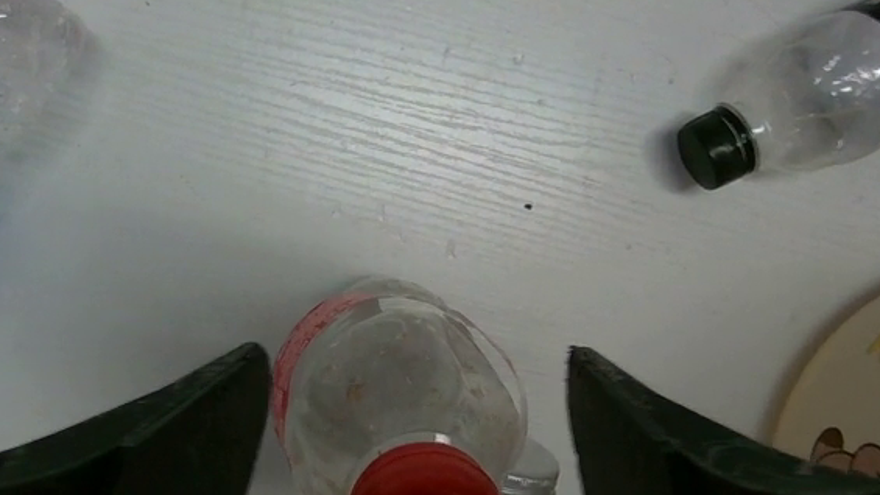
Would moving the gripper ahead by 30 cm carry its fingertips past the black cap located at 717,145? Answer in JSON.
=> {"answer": true}
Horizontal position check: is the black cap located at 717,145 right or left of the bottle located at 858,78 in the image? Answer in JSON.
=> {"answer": "left"}
